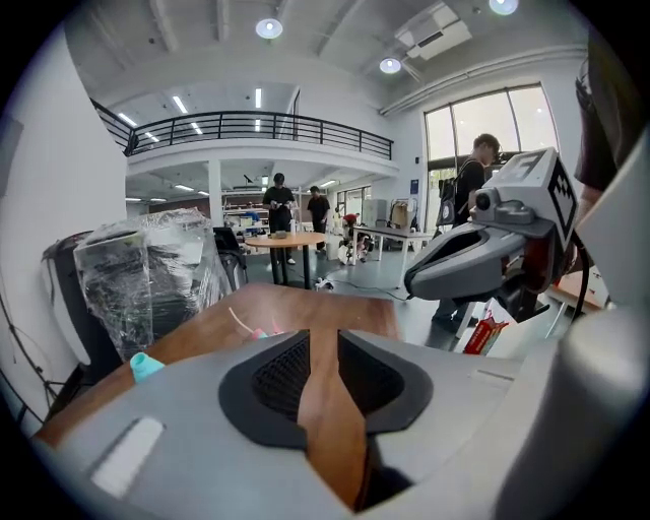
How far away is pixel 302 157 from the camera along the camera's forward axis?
10.812 feet

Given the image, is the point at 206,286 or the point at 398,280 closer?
the point at 206,286

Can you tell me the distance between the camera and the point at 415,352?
62 millimetres

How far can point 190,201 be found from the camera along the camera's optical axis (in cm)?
421.5

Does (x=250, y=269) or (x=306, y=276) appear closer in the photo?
(x=306, y=276)

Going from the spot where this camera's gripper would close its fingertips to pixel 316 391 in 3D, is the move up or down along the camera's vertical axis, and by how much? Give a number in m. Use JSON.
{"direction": "down", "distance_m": 0.184}

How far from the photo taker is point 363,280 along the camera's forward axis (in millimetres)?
2302

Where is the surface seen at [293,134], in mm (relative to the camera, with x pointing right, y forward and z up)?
(-781, 3189, 2997)

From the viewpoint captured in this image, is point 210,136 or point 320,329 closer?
point 320,329

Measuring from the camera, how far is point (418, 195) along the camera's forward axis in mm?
3754

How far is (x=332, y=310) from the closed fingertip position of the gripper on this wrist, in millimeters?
361

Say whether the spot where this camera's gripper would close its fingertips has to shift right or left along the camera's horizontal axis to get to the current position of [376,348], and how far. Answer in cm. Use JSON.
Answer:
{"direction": "right", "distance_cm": 2.0}

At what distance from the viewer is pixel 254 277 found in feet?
7.86

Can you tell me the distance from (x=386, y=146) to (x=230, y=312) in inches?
222.06

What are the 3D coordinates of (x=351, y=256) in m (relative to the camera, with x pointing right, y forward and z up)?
(0.551, 3.053, -0.025)

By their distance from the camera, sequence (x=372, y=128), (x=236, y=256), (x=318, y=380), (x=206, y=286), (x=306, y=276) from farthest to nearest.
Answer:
(x=372, y=128), (x=306, y=276), (x=236, y=256), (x=206, y=286), (x=318, y=380)

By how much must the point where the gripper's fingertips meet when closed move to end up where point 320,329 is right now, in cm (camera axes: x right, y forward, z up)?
(-1.9, 26.0, -13.8)

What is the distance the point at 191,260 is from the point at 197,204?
18.965ft

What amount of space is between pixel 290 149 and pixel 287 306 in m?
3.82

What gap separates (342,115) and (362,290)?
4.62m

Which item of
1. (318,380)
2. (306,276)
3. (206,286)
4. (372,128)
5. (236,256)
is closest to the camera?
(318,380)

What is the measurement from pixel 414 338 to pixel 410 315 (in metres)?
0.35

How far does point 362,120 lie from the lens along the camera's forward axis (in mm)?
3600

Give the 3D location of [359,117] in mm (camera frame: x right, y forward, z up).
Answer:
(1012, 3546, 4058)

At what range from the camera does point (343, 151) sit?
3544 mm

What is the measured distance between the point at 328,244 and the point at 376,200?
2.74m

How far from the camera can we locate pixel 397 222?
4131 millimetres
